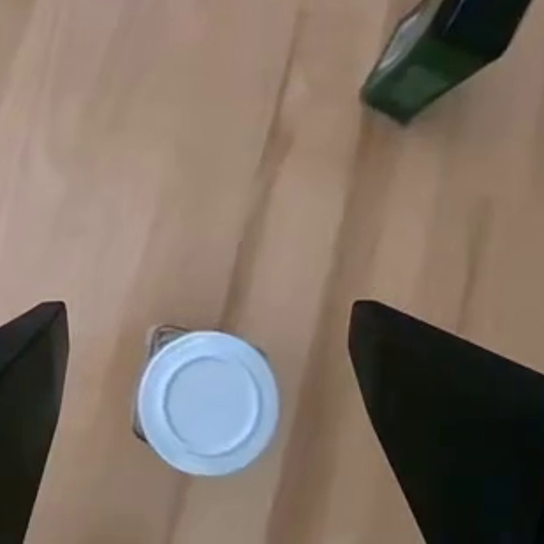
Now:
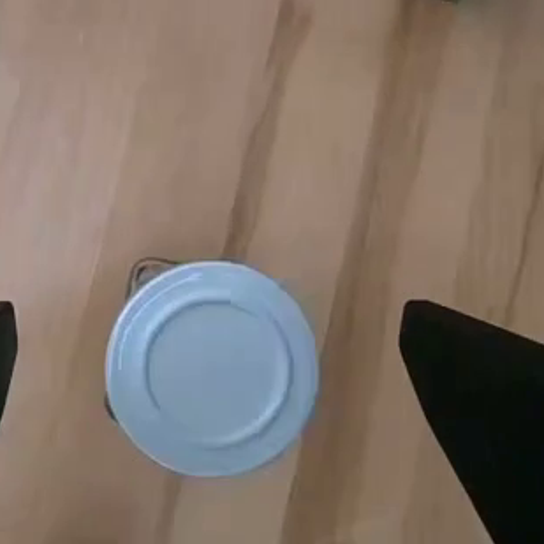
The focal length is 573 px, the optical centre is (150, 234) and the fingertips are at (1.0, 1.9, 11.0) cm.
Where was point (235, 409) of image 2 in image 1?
[224, 429]
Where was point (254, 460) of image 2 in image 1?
[238, 464]
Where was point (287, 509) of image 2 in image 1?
[271, 521]
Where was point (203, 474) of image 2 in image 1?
[204, 473]
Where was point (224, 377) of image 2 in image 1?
[217, 408]
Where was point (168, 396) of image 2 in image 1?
[179, 420]
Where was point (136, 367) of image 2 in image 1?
[158, 400]
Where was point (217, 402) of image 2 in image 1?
[212, 424]
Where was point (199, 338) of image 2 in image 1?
[201, 382]
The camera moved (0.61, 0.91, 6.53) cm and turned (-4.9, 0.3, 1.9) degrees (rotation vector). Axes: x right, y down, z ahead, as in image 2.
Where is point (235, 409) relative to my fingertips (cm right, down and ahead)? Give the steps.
Match in image 1: (224, 429)
Lens distortion: small
Corrected for the turn = (224, 429) rotated by (4.9, -0.3, -1.9) degrees = (225, 373)
Parallax in y = 373 - 409 = -36 px
Pixels from centre = 373 - 234 = 139 px
Depth = (focal length · move down - pixels from centre · move ahead) / parallax = (573 · 0.91 - 139 · 6.53) / (-36) = (521.43 - 907.67) / (-36) = -386.24 / (-36) = 10.7 cm
Right of the camera = (x - centre x) · depth / focal length = (235 - 150) · 10.7 / 573 = 1.6 cm
Down from the camera = (y - centre y) · depth / focal length = (409 - 234) · 10.7 / 573 = 3.3 cm
From the fingertips = (right, down, depth) - fingertips = (1.6, 3.3, 10.7) - (1.0, 1.9, 11.0) = (0.6, 1.4, -0.3) cm
Between the fingers? maybe
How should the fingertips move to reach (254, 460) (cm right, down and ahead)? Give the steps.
Match in image 1: (238, 464)
Lens distortion: small
Corrected for the turn = (238, 464) rotated by (4.9, -0.3, -1.9) degrees = (239, 406)
Parallax in y = 406 - 460 = -54 px
Pixels from centre = 406 - 234 = 172 px
Depth = (focal length · move down - pixels from centre · move ahead) / parallax = (573 · 0.91 - 172 · 6.53) / (-54) = (521.43 - 1123.16) / (-54) = -601.73 / (-54) = 11.1 cm
Right of the camera = (x - centre x) · depth / focal length = (254 - 150) · 11.1 / 573 = 2.0 cm
Down from the camera = (y - centre y) · depth / focal length = (460 - 234) · 11.1 / 573 = 4.4 cm
From the fingertips = (right, down, depth) - fingertips = (2.0, 4.4, 11.1) - (1.0, 1.9, 11.0) = (1.0, 2.5, 0.1) cm
Between the fingers? no
